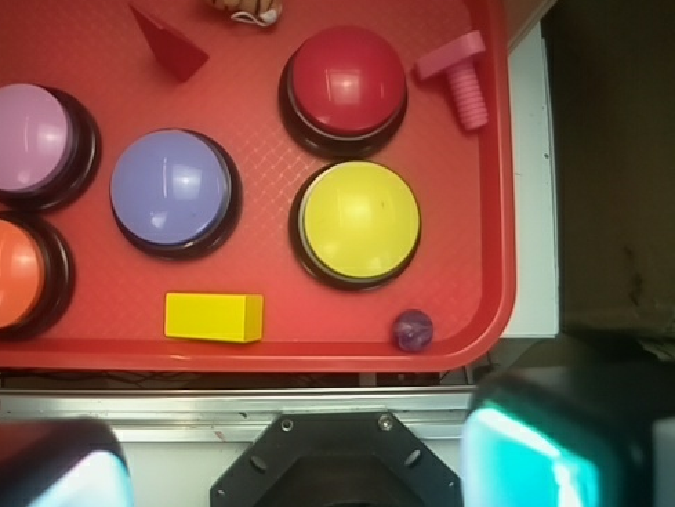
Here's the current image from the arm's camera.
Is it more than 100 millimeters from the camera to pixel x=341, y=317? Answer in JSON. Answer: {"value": true}
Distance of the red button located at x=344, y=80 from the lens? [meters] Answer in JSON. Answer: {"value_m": 0.289}
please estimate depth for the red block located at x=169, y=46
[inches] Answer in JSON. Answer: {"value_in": 11.1}
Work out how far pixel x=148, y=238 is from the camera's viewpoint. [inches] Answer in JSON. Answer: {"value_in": 10.7}
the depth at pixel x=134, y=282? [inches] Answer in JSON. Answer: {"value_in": 11.4}
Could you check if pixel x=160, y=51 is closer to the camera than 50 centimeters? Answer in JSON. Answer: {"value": true}
